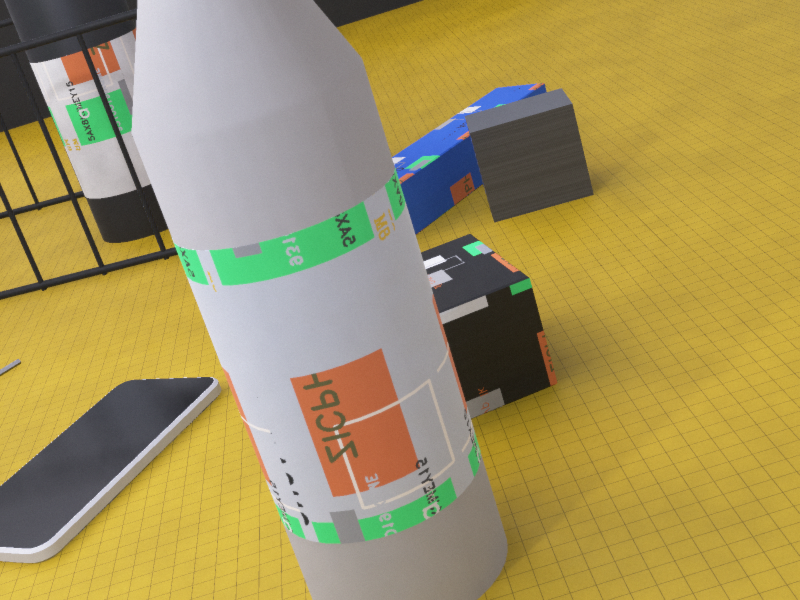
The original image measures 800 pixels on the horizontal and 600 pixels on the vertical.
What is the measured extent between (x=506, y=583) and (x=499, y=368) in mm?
129

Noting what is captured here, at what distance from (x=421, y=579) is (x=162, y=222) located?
60.8 cm

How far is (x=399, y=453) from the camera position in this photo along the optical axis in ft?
1.237

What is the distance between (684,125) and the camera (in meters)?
0.814

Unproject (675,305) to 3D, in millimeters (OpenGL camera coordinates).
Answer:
(135, -3, -567)

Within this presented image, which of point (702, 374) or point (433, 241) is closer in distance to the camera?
point (702, 374)

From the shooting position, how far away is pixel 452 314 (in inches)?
19.83

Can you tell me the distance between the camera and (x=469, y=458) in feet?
1.315

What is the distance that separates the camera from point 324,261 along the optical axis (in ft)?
1.147

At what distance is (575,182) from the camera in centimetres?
73.6

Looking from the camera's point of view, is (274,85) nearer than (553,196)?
Yes

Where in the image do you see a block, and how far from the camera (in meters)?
(529, 154), 0.728 meters

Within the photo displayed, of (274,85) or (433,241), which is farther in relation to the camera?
(433,241)

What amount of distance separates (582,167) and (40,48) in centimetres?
43.6

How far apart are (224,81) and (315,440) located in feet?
0.385

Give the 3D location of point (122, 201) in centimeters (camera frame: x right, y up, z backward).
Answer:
(-22.3, 7.9, -93.4)

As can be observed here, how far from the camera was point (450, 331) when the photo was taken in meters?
0.506

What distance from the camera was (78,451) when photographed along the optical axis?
59.1 cm
